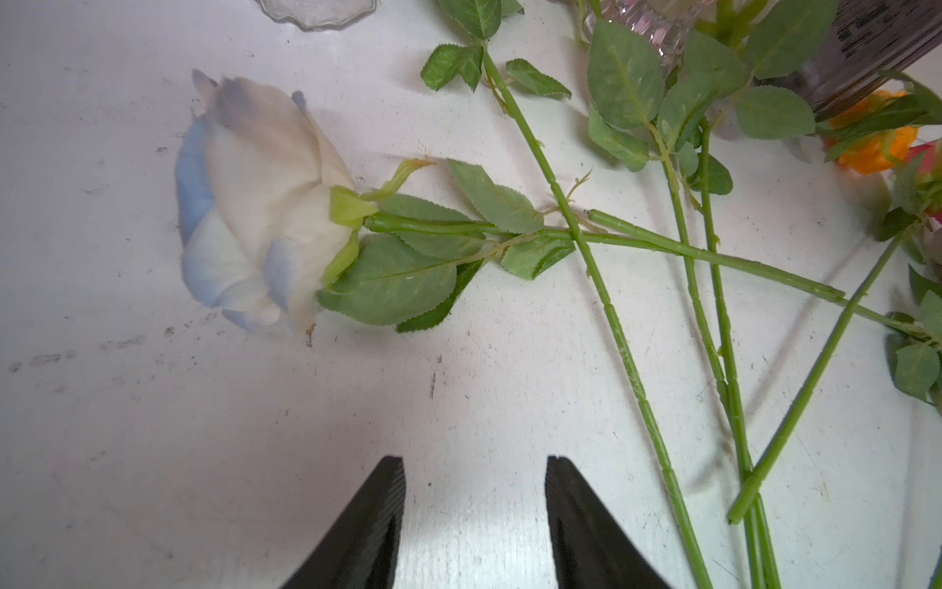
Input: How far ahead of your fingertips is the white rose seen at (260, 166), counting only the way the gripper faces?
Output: 3 cm.
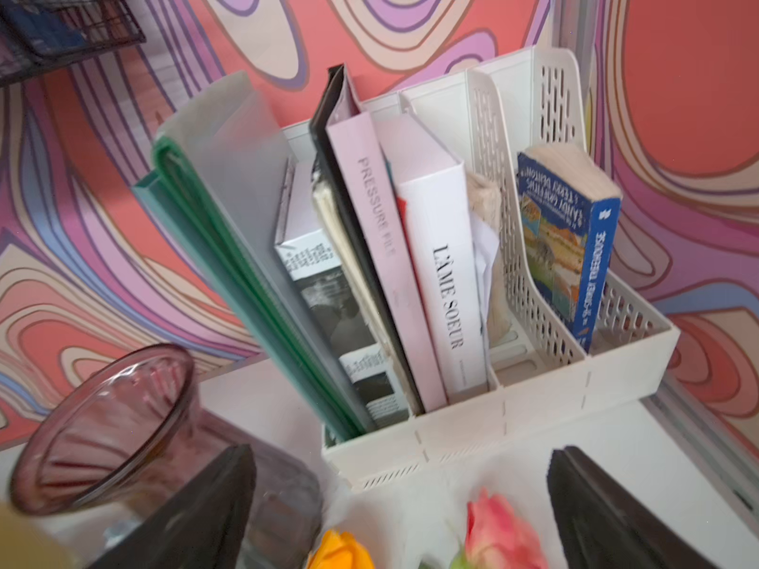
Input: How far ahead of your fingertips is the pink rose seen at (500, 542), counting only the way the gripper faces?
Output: 7 cm.
